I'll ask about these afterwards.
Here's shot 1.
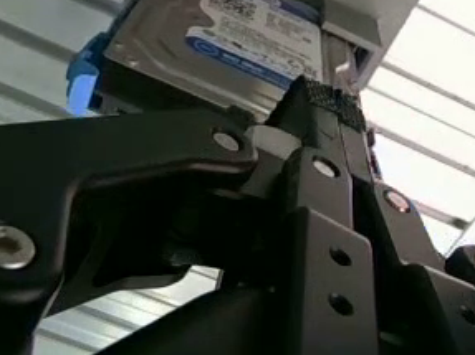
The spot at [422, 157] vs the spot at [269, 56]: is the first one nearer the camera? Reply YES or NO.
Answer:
NO.
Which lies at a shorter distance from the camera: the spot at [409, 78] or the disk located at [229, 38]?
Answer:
The disk located at [229, 38].
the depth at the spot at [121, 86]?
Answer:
22.4 cm.
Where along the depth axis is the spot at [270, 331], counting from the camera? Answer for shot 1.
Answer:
8.4 cm.
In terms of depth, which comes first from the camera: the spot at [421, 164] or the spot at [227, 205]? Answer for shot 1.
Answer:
The spot at [227, 205].
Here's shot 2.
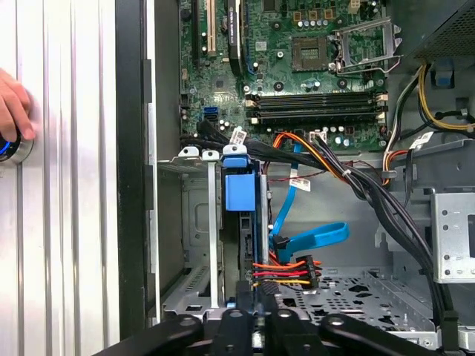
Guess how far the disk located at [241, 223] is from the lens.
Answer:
21.7 cm.
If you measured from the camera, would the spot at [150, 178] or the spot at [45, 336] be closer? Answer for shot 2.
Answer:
The spot at [150, 178].
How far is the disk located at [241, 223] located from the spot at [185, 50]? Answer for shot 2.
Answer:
25.0 cm.
